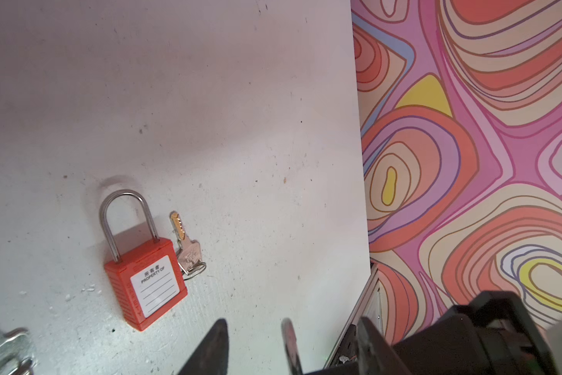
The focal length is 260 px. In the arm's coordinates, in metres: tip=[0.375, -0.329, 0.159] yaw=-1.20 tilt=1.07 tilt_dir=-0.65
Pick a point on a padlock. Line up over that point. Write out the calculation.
Padlock: pixel (144, 273)
Where the gripper would land: (118, 274)
Gap right in the image ≈ 0.015 m
Gap up in the image ≈ -0.003 m
Image right, in the arm's axes = (cos(yaw), sin(yaw)) = (cos(-1.20), sin(-1.20)) = (0.362, -0.932)
Image up, in the arm's axes = (-sin(yaw), cos(yaw)) = (0.932, 0.362)
Move = gap right · image right + gap up · image up = 0.015 · (0.362, -0.932) + (-0.003) · (0.932, 0.362) = (0.003, -0.015) m
Goal = tip + move = (0.375, -0.329) + (0.003, -0.015) = (0.378, -0.344) m
Length of the move = √(0.003² + (-0.015)²) = 0.015 m
Lined up before moving (within 0.02 m)? 0.015 < 0.02, so yes
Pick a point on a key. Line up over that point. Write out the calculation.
Key: pixel (190, 254)
Where the gripper would land: (118, 274)
Gap right in the image ≈ 0.064 m
Gap up in the image ≈ -0.003 m
Image right, in the arm's axes = (cos(yaw), sin(yaw)) = (cos(-1.20), sin(-1.20)) = (0.362, -0.932)
Image up, in the arm's axes = (-sin(yaw), cos(yaw)) = (0.932, 0.362)
Move = gap right · image right + gap up · image up = 0.064 · (0.362, -0.932) + (-0.003) · (0.932, 0.362) = (0.020, -0.061) m
Goal = tip + move = (0.375, -0.329) + (0.020, -0.061) = (0.395, -0.390) m
Length of the move = √(0.020² + (-0.061)²) = 0.064 m
Lined up before moving (within 0.02 m)? 0.064 ≥ 0.02, so no
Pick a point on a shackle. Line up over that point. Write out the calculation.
Shackle: pixel (116, 194)
Where the gripper would land: (118, 274)
Gap right in the image ≈ 0.001 m
Gap up in the image ≈ 0.048 m
Image right, in the arm's axes = (cos(yaw), sin(yaw)) = (cos(-1.20), sin(-1.20)) = (0.362, -0.932)
Image up, in the arm's axes = (-sin(yaw), cos(yaw)) = (0.932, 0.362)
Move = gap right · image right + gap up · image up = 0.001 · (0.362, -0.932) + 0.048 · (0.932, 0.362) = (0.045, 0.016) m
Goal = tip + move = (0.375, -0.329) + (0.045, 0.016) = (0.420, -0.313) m
Length of the move = √(0.045² + 0.016²) = 0.048 m
Lined up before moving (within 0.02 m)? 0.048 ≥ 0.02, so no
